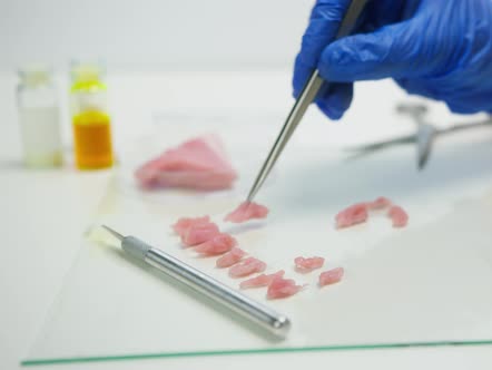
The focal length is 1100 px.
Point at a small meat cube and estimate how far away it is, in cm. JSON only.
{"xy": [247, 212], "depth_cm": 62.3}
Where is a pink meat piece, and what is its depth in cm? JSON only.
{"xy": [189, 166], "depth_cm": 66.1}
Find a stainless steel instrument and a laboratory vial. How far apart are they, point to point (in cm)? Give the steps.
Stainless steel instrument: pixel (205, 285), depth ~ 53.3 cm
Laboratory vial: pixel (90, 116), depth ~ 68.8 cm
Gap across the image ~ 12.8 cm
Depth gap = 68.8 - 53.3 = 15.5 cm
Total distance = sqrt(gap across the image**2 + depth gap**2) = sqrt(12.8**2 + 15.5**2) = 20.1 cm
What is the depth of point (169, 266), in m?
0.549
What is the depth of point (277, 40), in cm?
97.3
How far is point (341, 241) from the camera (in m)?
0.600
